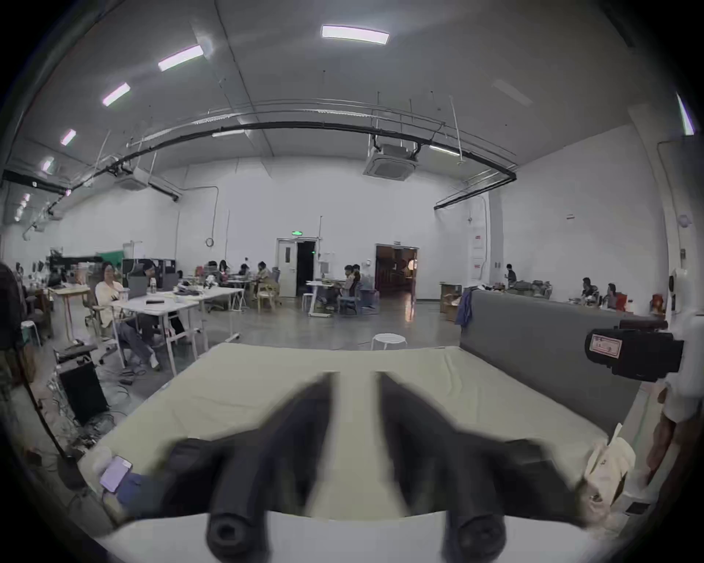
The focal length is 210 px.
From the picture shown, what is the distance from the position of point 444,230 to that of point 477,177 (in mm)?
2641

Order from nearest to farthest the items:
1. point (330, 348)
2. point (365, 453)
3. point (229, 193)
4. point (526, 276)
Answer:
point (365, 453)
point (330, 348)
point (526, 276)
point (229, 193)

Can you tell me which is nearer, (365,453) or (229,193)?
(365,453)

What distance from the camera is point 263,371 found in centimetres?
108.9

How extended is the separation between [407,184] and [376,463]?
27.540ft

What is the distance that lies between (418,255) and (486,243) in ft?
8.972

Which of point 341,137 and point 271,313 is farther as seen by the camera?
point 341,137

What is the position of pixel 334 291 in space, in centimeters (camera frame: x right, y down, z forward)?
(-46.3, 24.4, 539.4)

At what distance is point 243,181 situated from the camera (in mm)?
6591

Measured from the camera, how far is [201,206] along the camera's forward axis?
6.415 metres

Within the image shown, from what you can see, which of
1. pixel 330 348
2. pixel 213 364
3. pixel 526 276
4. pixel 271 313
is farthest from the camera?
pixel 526 276

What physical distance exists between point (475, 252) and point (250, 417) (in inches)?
346.99

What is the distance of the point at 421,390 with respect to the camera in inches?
38.15

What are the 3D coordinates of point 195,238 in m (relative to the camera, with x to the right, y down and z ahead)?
(-6.023, -1.696, 6.463)

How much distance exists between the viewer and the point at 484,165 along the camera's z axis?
575.7 cm

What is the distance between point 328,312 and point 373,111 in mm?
5269

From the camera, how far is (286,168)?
6.767 meters

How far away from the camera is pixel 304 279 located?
7.219m

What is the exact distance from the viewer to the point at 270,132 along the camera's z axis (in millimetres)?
5155

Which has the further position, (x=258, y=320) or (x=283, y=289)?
(x=283, y=289)

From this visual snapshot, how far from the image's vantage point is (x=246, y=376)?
1003 mm

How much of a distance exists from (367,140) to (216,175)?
5.869 metres

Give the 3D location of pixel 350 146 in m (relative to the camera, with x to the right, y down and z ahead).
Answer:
(-0.071, -4.612, 6.123)
